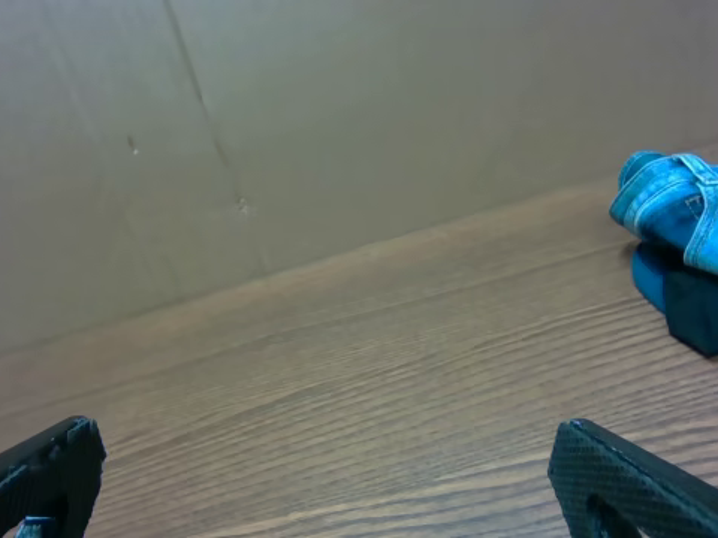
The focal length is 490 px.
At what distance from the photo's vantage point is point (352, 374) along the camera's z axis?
0.416 metres

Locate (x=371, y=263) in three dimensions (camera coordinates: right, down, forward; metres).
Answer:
(0.015, -0.006, 0.592)

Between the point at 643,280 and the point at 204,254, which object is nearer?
the point at 643,280

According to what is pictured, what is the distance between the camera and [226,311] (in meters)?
0.592

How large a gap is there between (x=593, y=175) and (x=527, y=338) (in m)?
0.338

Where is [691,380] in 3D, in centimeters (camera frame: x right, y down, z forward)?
(20.8, 7.0, 31.6)

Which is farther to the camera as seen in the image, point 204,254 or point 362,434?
point 204,254

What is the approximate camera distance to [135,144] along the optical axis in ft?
1.843

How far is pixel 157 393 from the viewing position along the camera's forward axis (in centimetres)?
47.0

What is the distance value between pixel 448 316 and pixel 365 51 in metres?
0.313

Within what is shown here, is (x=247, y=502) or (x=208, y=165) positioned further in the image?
(x=208, y=165)

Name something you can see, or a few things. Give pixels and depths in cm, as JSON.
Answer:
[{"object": "brown cardboard wall", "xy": [299, 135], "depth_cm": 57.8}]

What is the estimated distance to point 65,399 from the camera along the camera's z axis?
509 millimetres

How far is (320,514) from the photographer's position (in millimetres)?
300

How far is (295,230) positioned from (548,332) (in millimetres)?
342

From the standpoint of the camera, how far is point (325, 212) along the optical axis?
24.37 inches

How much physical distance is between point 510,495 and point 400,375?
0.442ft

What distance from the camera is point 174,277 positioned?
63.5 centimetres
